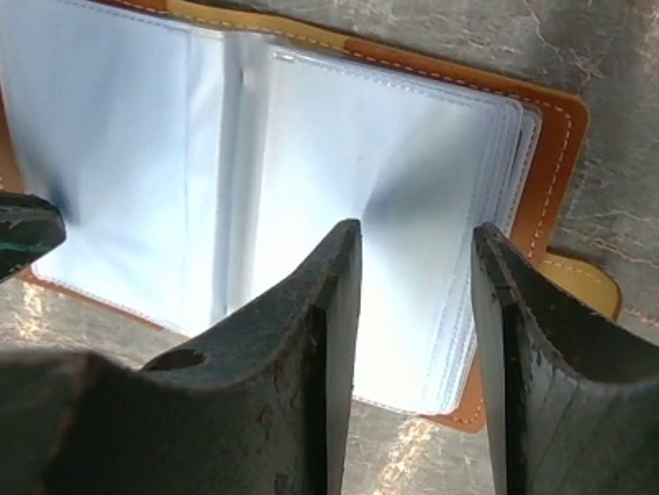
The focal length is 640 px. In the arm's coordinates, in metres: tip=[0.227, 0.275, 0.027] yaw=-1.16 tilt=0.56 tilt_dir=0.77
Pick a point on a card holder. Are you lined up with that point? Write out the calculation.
Card holder: at (213, 118)
Spot straight below the gripper: (422, 219)
Gap right in the image ~ -0.051 m
Gap up in the image ~ 0.025 m
Image right, in the arm's axes = (cos(yaw), sin(yaw)) = (cos(-1.16), sin(-1.16)) = (0.399, -0.917)
Image up, in the arm's axes = (-sin(yaw), cos(yaw)) = (0.917, 0.399)
Move = gap right * image right + gap up * image up = -0.051 * (0.399, -0.917) + 0.025 * (0.917, 0.399) = (0.003, 0.057) m
Target = tip + move = (0.227, 0.275) + (0.003, 0.057) = (0.230, 0.332) m
Length of the move = sqrt(0.003**2 + 0.057**2) = 0.057 m
Lined up (within 0.02 m)? 0.057 >= 0.02, so no
